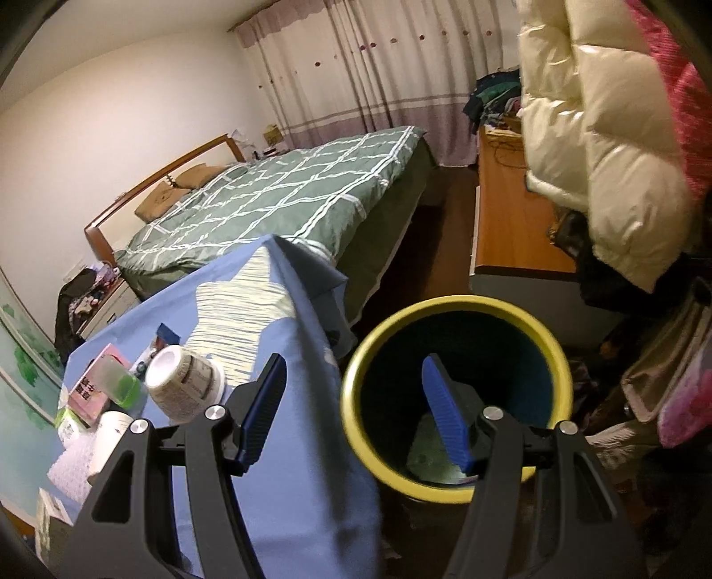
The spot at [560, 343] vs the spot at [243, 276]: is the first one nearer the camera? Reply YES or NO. NO
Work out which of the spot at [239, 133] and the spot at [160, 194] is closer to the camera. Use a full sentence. Measured from the camera, the closer of the spot at [239, 133] and the spot at [160, 194] is the spot at [160, 194].
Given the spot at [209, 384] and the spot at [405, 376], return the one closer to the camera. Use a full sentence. Between the spot at [209, 384] and the spot at [405, 376], the one closer to the camera is the spot at [209, 384].
